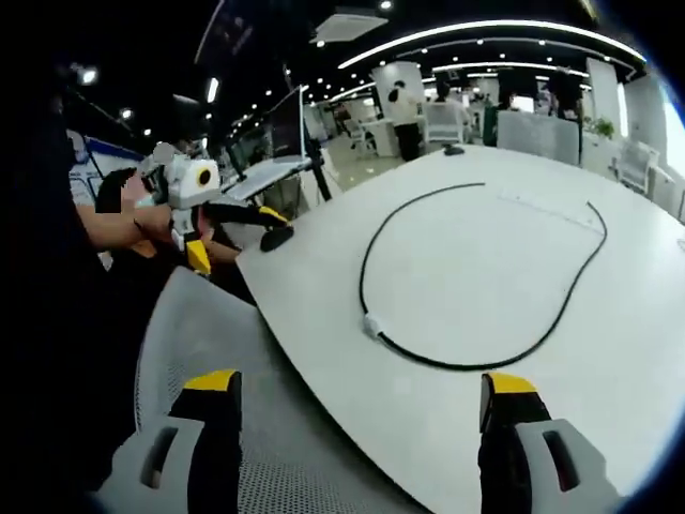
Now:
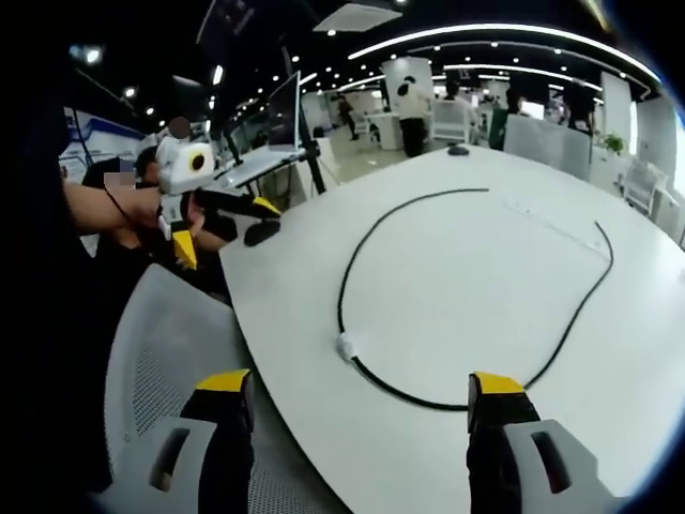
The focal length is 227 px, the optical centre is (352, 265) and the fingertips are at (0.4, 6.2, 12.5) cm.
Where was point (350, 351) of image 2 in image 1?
[376, 328]
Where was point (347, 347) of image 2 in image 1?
[373, 324]
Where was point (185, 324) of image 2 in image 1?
[213, 323]
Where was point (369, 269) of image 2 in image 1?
[384, 261]
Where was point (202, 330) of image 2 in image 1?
[229, 327]
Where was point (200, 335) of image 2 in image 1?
[227, 332]
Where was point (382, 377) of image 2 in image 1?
[406, 347]
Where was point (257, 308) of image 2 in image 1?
[281, 305]
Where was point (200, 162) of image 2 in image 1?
[207, 177]
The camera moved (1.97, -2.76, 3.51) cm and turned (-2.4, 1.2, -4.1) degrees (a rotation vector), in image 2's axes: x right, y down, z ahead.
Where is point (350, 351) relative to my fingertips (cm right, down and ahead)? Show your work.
Match in image 1: (376, 328)
Lens distortion: too large to triangulate
Depth: about 25.0 cm
Right of the camera: about -0.3 cm
Down from the camera: about 10.0 cm
From the fingertips = (right, down, depth) - fingertips = (-0.3, 10.0, 25.0) - (0.4, 6.2, 12.5) = (-0.7, 3.8, 12.5) cm
If I closed now, would that point be between the fingertips? no
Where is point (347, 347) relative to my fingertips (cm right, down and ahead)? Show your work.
Match in image 1: (373, 324)
Lens distortion: small
Corrected for the turn = (373, 324) rotated by (2.4, -1.2, 4.1) degrees = (364, 315)
Shift in y = 315 - 347 = -32 px
Pixels from centre = 315 - 265 = 50 px
Depth = (focal length * move down - pixels from centre * move ahead) / shift = (227 * (-2.76) - 50 * 3.51) / (-32) = (-626.52 - 175.5) / (-32) = -802.02 / (-32) = 25.1 cm
Right of the camera: about -0.6 cm
Down from the camera: about 9.5 cm
From the fingertips = (right, down, depth) - fingertips = (-0.6, 9.5, 25.1) - (0.4, 6.2, 12.5) = (-1.0, 3.3, 12.6) cm
If I closed now, would that point be between the fingertips? no
